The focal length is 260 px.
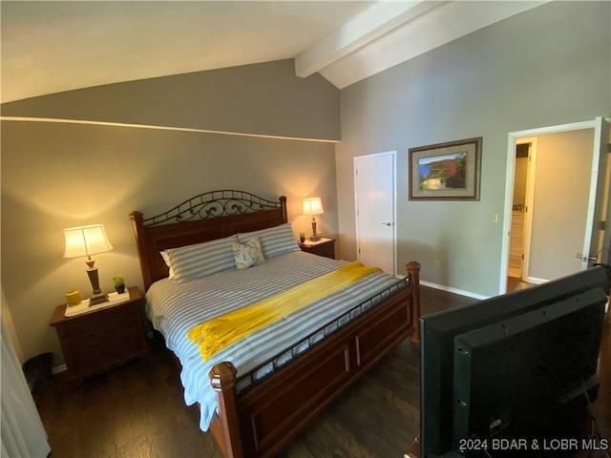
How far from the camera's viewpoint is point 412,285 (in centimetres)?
245

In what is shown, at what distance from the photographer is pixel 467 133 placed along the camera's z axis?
10.5ft

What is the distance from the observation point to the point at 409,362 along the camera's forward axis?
7.59 feet

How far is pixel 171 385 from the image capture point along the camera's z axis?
7.29 feet

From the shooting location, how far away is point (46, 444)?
167 centimetres

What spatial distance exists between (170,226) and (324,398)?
7.65ft

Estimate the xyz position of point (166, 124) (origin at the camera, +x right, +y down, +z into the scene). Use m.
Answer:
(-1.43, -1.08, 2.72)

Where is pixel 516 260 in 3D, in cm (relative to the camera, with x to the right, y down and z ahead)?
(354, 54, 442)

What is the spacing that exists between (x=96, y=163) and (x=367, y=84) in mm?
3681

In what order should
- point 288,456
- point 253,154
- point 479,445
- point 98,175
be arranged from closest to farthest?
point 479,445 < point 288,456 < point 98,175 < point 253,154

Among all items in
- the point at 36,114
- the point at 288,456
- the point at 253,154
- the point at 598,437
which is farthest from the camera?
the point at 253,154

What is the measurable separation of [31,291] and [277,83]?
3499 mm

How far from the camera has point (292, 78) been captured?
3.77m

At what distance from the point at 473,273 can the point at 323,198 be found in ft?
8.20

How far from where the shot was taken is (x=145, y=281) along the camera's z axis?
111 inches

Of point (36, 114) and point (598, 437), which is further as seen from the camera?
point (36, 114)

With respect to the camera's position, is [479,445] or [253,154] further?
[253,154]

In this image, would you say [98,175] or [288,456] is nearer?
[288,456]

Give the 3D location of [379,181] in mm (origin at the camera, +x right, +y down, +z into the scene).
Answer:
(1168, -746, 4156)

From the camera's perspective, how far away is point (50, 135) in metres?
2.32

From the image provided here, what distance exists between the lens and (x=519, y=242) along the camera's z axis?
4.28 metres

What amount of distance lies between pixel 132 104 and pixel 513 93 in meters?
3.90

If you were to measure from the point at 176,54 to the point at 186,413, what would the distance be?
2.89 m
